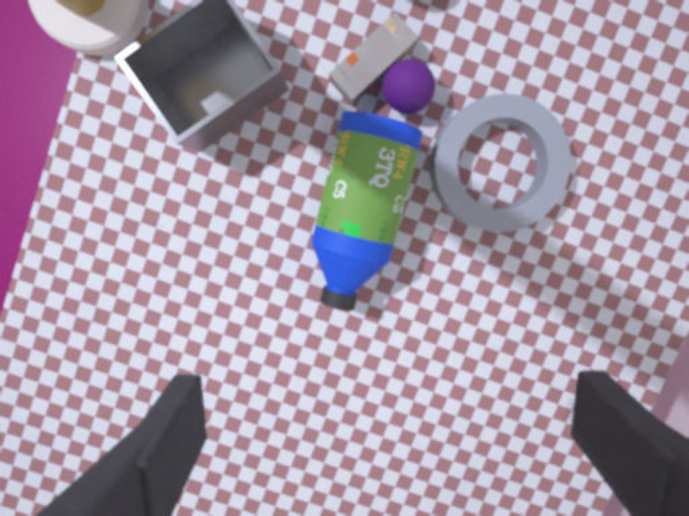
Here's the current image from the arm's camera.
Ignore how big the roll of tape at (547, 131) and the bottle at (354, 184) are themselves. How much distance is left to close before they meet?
1.7 centimetres

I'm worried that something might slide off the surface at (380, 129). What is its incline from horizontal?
4 deg

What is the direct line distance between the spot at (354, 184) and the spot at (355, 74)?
9.6 centimetres

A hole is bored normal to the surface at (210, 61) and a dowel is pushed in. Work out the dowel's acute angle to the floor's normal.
0 deg

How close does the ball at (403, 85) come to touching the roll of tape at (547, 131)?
2.3 centimetres

